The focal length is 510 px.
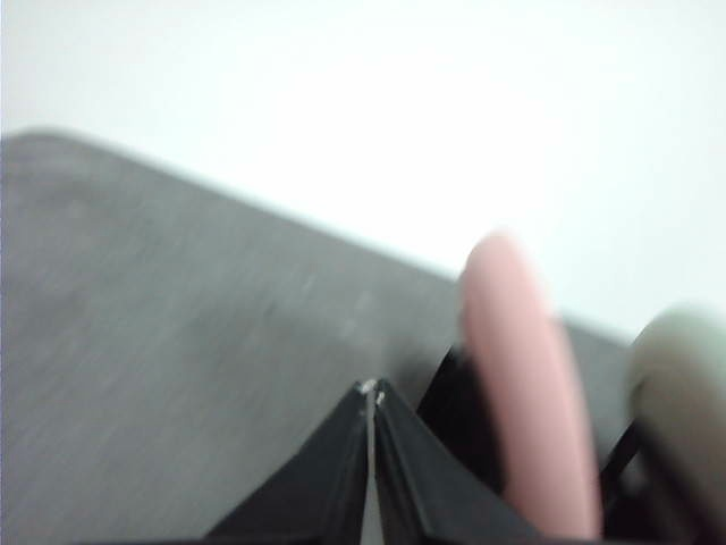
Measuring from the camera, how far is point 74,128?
67.8 cm

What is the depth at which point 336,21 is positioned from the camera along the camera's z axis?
24.77 inches

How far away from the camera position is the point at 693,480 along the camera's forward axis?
313mm

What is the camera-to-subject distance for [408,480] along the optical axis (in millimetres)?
80

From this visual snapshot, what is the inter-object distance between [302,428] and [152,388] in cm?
10.1

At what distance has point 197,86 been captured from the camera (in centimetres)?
66.0

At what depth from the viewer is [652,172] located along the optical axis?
705mm

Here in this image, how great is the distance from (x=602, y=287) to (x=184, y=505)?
68.2 cm

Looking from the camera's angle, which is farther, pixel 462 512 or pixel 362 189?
pixel 362 189

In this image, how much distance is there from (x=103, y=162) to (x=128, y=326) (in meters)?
0.359

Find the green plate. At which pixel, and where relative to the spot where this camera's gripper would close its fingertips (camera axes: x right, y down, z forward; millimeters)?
[680,397], offset (185, 46, 190)

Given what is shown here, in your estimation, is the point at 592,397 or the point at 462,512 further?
the point at 592,397

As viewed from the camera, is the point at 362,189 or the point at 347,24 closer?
the point at 347,24

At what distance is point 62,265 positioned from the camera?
0.419 metres

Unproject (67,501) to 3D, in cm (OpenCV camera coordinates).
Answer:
(-14.5, 10.9, 24.6)

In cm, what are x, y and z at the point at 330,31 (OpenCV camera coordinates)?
(-5.0, -29.7, 63.4)

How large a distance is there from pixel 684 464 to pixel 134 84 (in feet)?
2.293

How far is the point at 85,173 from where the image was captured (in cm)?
59.9
